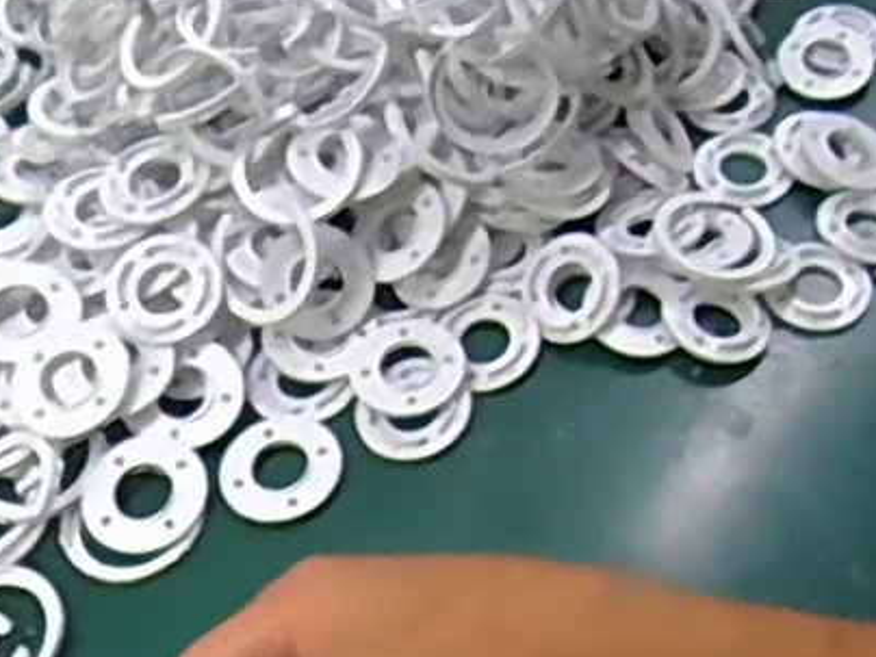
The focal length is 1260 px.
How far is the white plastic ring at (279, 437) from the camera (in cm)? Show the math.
Endpoints: (218, 470), (342, 470)
Real span: about 4.7 cm
Apparent span = 342 - 218 = 124 px
Depth = focal length * real span / apparent span = 1260 * 4.7 / 124 = 47.8 cm
